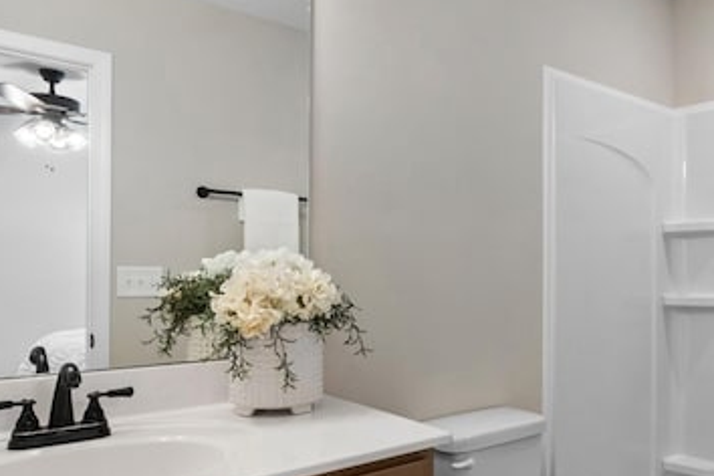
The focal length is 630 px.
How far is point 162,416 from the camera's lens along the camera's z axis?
4.85ft

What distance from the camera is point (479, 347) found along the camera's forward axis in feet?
6.63

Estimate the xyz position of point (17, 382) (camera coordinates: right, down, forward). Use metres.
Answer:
(-0.67, 0.30, 1.38)

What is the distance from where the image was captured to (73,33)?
1.51m

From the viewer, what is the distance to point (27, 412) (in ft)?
4.27

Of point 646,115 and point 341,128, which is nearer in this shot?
point 341,128

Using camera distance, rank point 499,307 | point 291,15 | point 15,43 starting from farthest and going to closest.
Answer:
point 499,307 > point 291,15 > point 15,43

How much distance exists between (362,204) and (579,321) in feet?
3.40

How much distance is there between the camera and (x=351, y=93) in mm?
1820

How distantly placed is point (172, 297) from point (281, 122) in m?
0.52

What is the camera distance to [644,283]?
2.51 meters

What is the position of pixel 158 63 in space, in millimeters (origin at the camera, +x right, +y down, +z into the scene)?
(-442, -397, 1594)

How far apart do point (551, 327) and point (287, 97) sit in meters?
1.21

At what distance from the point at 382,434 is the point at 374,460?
109mm

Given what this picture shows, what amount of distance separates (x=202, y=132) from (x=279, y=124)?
7.5 inches

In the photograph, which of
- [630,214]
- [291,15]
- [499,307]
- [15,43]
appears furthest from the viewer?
[630,214]

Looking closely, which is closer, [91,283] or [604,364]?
[91,283]

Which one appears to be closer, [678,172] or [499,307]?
[499,307]

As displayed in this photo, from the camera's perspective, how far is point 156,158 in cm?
158

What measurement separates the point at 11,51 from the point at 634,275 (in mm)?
2174

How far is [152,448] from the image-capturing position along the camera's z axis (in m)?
1.30

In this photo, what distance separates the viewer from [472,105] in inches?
81.2

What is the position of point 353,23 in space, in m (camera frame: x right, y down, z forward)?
(0.00, -0.60, 1.84)
